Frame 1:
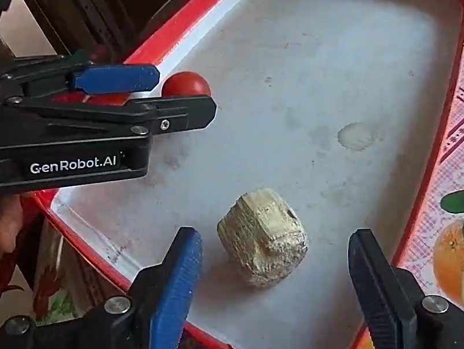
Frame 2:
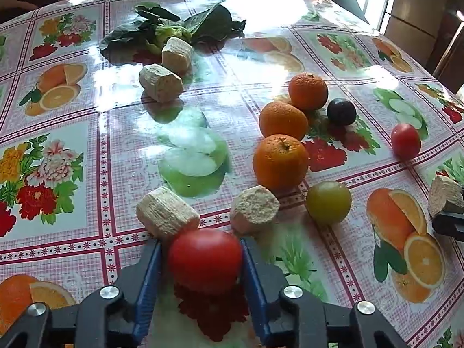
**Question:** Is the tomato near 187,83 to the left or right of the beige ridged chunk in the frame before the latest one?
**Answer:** left

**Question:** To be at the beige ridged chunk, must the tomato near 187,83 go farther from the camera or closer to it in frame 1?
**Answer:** closer

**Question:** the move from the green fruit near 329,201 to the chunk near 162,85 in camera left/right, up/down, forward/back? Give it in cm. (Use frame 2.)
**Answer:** 10.3 centimeters left; 8.8 centimeters up; 6.5 centimeters forward

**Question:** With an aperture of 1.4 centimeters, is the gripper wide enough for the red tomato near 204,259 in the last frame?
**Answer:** no

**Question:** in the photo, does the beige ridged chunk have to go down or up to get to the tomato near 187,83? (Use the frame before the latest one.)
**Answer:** up

